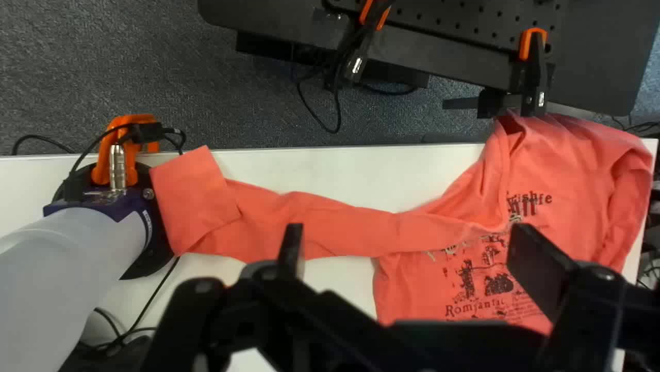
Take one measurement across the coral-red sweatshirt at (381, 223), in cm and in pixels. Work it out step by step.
Actual span ≈ 72.9 cm
Edge pixels: (165, 223), (640, 223)
Apparent span = 640 - 165 = 475 px
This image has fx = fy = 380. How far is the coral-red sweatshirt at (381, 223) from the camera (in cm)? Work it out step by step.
Distance from the camera = focal length × actual span / apparent span = 380 × 72.9 / 475 = 58.3 cm
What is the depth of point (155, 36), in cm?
116.9
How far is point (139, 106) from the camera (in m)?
1.198
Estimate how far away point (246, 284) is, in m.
0.115
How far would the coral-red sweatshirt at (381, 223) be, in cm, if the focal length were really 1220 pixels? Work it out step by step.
Distance from the camera = focal length × actual span / apparent span = 1220 × 72.9 / 475 = 187.2 cm
